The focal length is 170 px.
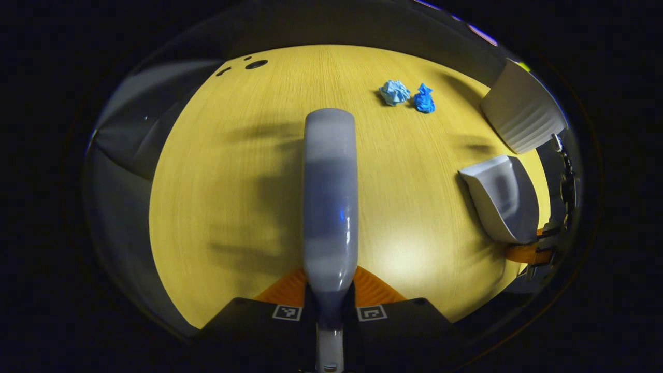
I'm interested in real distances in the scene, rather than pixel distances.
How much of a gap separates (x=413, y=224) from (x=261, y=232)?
16.2 cm

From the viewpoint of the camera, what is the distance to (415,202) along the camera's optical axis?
169 mm

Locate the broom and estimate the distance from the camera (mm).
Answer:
[330,197], 106 mm

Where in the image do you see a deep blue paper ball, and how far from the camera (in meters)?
[424,99], 0.186 meters

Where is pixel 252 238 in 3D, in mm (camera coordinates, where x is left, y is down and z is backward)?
(82, 57, -152)

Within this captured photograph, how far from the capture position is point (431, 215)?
0.166 m

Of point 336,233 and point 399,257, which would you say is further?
point 399,257

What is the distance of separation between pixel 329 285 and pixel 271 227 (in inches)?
3.67

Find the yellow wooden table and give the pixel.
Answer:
[238, 181]

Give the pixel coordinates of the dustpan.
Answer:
(500, 197)

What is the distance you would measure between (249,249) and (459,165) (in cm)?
29.4

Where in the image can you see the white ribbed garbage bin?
(522, 121)

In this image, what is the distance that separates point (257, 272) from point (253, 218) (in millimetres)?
66

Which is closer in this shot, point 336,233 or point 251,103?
point 336,233

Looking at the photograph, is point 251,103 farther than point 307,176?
Yes

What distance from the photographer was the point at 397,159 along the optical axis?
182 mm

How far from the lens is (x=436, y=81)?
0.242 meters

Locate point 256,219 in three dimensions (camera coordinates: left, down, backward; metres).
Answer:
(0.077, 0.035, -0.158)

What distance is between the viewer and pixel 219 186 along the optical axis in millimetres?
165

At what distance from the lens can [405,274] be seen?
148 millimetres

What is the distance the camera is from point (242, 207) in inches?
6.30

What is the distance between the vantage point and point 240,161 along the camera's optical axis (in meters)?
0.174

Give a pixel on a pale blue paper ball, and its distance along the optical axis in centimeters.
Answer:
(394, 92), 17.5 centimeters
